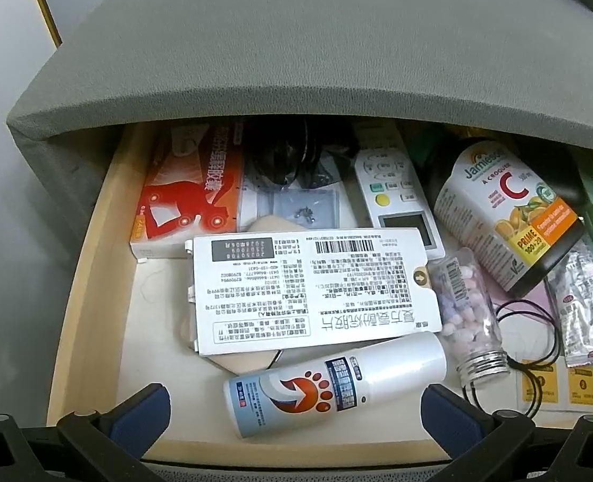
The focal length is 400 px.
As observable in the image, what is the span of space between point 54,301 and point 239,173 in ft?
0.873

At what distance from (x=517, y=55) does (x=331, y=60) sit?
13.7 cm

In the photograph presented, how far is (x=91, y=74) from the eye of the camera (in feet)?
0.673

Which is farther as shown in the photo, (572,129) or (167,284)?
(167,284)

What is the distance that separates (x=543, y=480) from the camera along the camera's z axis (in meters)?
0.055

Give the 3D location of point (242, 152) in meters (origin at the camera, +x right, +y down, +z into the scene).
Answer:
(-0.043, -0.071, 0.309)

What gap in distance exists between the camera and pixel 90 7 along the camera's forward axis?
405 millimetres

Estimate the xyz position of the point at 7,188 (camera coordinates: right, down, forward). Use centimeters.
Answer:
(-27.6, -6.2, 30.8)

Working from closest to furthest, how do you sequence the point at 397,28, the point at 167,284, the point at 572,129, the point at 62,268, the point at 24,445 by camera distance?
the point at 24,445, the point at 572,129, the point at 397,28, the point at 167,284, the point at 62,268

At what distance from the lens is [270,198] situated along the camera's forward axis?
11.60 inches

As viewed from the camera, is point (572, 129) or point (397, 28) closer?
point (572, 129)

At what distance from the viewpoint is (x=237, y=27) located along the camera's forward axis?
229mm

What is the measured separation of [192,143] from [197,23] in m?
0.105

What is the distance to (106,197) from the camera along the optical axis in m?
0.239

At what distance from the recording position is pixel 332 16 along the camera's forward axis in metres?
0.238

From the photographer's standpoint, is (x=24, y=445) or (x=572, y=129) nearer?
(x=24, y=445)

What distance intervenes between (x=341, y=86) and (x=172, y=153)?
0.172 metres

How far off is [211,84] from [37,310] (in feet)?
1.030

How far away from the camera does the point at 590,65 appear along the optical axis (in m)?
0.233

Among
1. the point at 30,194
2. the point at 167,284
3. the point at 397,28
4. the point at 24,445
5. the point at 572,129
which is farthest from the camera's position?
the point at 30,194

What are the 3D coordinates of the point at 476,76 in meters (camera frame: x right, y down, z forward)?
(0.103, -0.099, 0.201)

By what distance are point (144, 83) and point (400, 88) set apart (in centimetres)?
13.4

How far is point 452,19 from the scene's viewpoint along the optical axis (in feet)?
0.812
